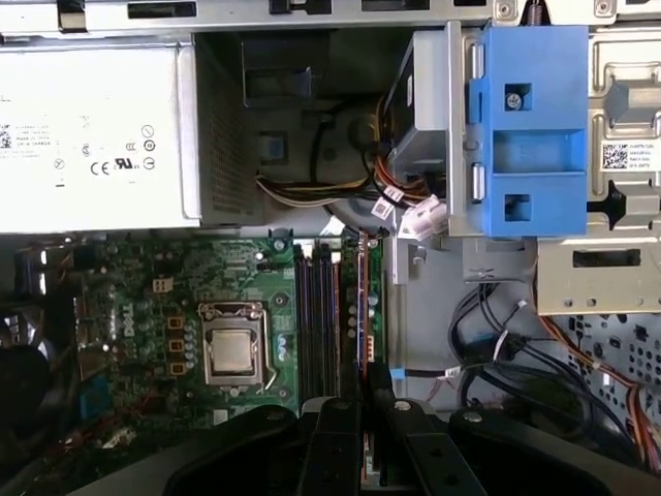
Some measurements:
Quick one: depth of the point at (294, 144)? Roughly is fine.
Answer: 322 mm.
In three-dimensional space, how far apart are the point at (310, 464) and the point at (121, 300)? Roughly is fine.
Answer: 290 mm.
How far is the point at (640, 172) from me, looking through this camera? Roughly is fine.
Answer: 168 mm.
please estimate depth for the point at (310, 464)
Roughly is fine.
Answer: 83 mm.
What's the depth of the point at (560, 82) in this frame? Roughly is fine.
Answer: 158 mm.
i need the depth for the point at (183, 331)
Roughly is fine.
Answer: 323 mm.
